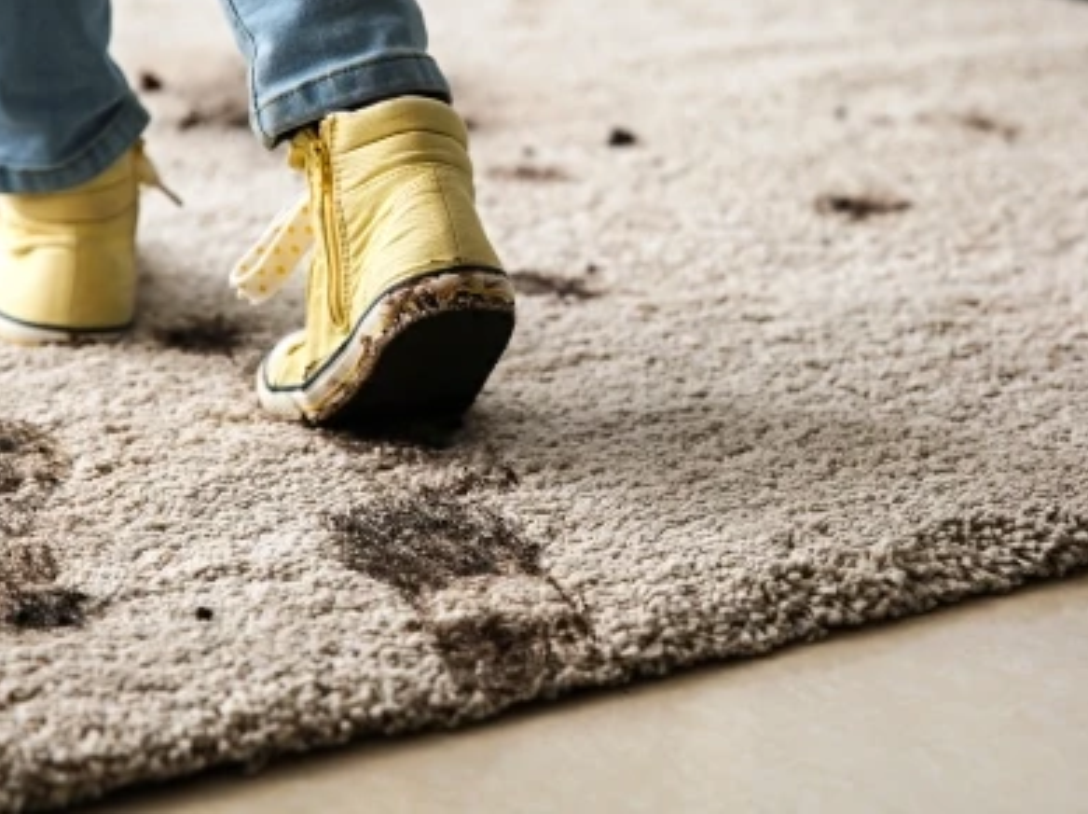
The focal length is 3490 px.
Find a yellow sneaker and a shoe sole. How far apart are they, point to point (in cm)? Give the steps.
Yellow sneaker: pixel (381, 272), depth ≈ 152.5 cm
Shoe sole: pixel (409, 356), depth ≈ 153.7 cm
Gap in the image plane ≈ 3.9 cm
Depth gap = 153.7 - 152.5 = 1.2 cm
Total distance = sqrt(gap in the image plane^2 + depth gap^2) = sqrt(3.9^2 + 1.2^2) = 4.1 cm
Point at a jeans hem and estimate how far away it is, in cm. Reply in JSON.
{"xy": [348, 93], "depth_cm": 153.2}
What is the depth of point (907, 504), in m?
1.533
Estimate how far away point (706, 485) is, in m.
1.551
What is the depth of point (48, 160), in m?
1.721
